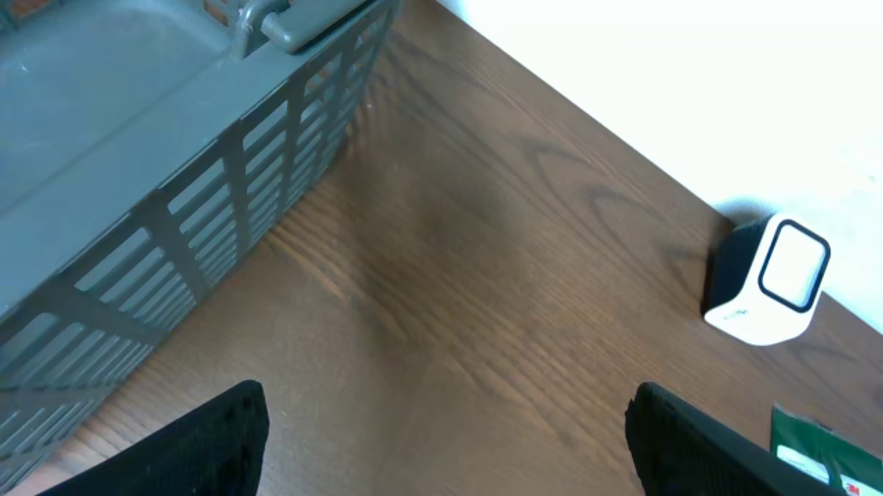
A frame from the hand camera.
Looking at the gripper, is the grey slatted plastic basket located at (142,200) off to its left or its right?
To reach the grey slatted plastic basket, the hand has to go left.
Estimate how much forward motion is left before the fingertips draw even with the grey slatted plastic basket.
Projected onto the approach axis, the distance from the fingertips to the grey slatted plastic basket comes to 3.0cm.
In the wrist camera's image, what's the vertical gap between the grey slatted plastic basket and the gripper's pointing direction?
The up/down move of the end effector in its own frame that lines it up with the grey slatted plastic basket is 3.6cm up.
